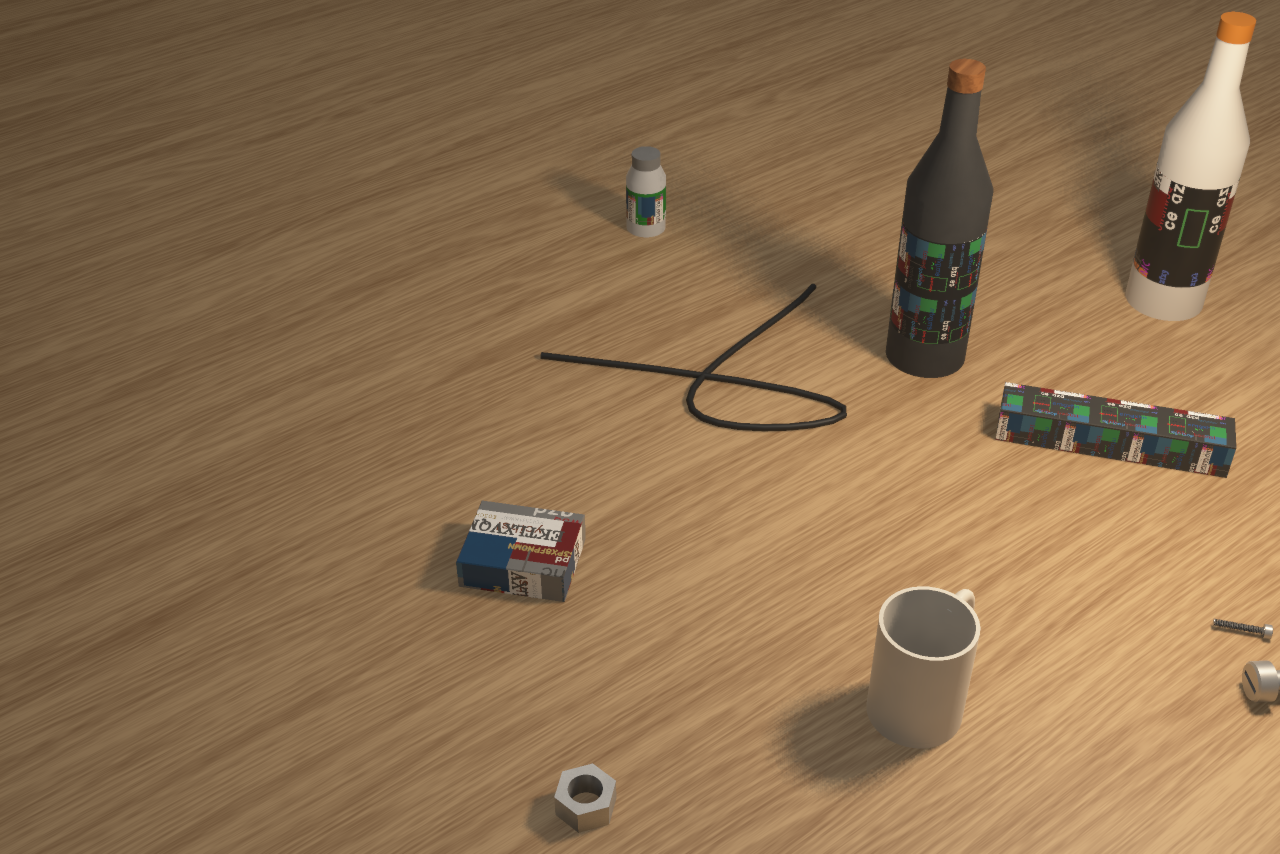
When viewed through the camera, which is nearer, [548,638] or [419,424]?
[548,638]

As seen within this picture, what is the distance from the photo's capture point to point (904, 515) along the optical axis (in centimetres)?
128.7

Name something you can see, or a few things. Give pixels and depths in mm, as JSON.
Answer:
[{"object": "bottle", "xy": [942, 238], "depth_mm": 1334}, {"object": "nut", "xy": [585, 784], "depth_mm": 1062}]

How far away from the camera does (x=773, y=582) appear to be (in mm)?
1226

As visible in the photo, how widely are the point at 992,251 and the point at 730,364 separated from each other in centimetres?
34.6

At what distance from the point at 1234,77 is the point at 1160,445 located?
34.2 cm

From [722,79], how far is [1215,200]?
691 millimetres

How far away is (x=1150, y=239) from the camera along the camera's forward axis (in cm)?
146.8

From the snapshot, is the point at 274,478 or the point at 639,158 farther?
the point at 639,158

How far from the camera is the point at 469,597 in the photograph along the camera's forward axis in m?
1.214

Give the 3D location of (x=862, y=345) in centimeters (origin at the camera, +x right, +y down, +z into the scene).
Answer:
(21.6, -7.9, 147.3)

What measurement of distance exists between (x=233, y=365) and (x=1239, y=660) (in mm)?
928

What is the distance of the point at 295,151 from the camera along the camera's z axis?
5.794 feet

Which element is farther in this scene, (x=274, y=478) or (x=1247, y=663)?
(x=274, y=478)

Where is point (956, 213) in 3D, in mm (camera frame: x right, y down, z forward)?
(275, -186, 1317)

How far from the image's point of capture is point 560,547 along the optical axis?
47.89 inches

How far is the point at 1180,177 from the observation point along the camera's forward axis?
55.52 inches

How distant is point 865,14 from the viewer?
2048 millimetres
